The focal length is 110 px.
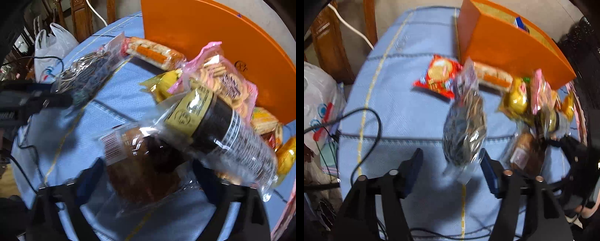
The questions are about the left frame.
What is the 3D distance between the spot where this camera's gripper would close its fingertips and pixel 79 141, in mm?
104

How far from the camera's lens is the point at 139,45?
13.6cm

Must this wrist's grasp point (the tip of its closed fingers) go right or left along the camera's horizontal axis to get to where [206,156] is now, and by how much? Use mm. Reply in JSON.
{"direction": "right", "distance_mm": 42}

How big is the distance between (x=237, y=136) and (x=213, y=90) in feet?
0.146

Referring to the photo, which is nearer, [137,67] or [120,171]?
[120,171]

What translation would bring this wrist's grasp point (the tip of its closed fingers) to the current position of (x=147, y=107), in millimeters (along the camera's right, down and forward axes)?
(-2, -61, 21)

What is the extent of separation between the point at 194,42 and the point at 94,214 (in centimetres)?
28.7

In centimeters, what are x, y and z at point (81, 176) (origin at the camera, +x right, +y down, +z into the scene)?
(-5.1, 3.9, 7.1)

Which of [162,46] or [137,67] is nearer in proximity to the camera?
[162,46]

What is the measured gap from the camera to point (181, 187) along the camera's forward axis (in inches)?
4.40

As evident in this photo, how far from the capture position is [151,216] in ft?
0.351

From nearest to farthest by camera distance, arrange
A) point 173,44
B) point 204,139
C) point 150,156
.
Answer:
point 204,139 → point 150,156 → point 173,44

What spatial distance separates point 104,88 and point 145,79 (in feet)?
0.217

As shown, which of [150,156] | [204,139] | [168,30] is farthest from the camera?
[168,30]

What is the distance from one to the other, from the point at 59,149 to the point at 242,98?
257 millimetres

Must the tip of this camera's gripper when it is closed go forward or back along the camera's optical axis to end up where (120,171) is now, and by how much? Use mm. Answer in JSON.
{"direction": "back", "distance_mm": 32}

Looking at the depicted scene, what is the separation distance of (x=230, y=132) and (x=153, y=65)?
15.9 cm

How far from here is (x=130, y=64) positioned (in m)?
0.176

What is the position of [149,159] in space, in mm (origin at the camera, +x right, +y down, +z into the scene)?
(1, 29, 95)

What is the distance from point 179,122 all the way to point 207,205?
0.125 metres

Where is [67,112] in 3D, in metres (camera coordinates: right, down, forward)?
(-0.137, -0.023, 0.158)

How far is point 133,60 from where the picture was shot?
0.179 m

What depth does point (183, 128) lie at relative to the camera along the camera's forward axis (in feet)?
0.230

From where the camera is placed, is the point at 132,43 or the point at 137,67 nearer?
the point at 132,43

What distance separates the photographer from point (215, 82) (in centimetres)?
8.3

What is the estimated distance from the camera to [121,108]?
0.152m

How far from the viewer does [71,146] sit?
0.141m
